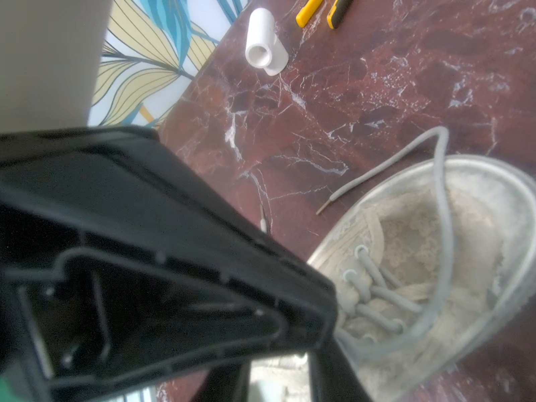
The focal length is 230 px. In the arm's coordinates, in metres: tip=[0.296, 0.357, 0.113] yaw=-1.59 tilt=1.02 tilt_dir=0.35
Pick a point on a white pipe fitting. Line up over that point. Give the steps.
White pipe fitting: pixel (267, 55)
Going straight down, the gripper lands at: (279, 326)
Error right in the image ≈ -0.051 m
Error up in the image ≈ 0.280 m
Image right, in the arm's axes = (cos(yaw), sin(yaw)) = (cos(-1.59), sin(-1.59)) = (-0.019, -1.000)
Image up, in the arm's axes = (-sin(yaw), cos(yaw)) = (1.000, -0.019)
Move = error right × image right + error up × image up = -0.051 × (-0.019, -1.000) + 0.280 × (1.000, -0.019) = (0.281, 0.046) m
New position = tip + move = (0.296, 0.357) + (0.281, 0.046) = (0.577, 0.403) m
Length of the move = √(0.281² + 0.046²) = 0.285 m
Lined up before moving (within 0.02 m)? 0.285 ≥ 0.02, so no
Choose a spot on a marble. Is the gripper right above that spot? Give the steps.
Marble: pixel (495, 69)
Going straight down, the gripper lands at: (279, 326)
Error right in the image ≈ 0.139 m
Error up in the image ≈ 0.164 m
Image right, in the arm's axes = (cos(yaw), sin(yaw)) = (cos(-1.59), sin(-1.59)) = (-0.019, -1.000)
Image up, in the arm's axes = (-sin(yaw), cos(yaw)) = (1.000, -0.019)
Move = error right × image right + error up × image up = 0.139 × (-0.019, -1.000) + 0.164 × (1.000, -0.019) = (0.161, -0.142) m
New position = tip + move = (0.296, 0.357) + (0.161, -0.142) = (0.457, 0.215) m
Length of the move = √(0.161² + (-0.142)²) = 0.215 m
Lined up (within 0.02 m)? 0.215 ≥ 0.02, so no
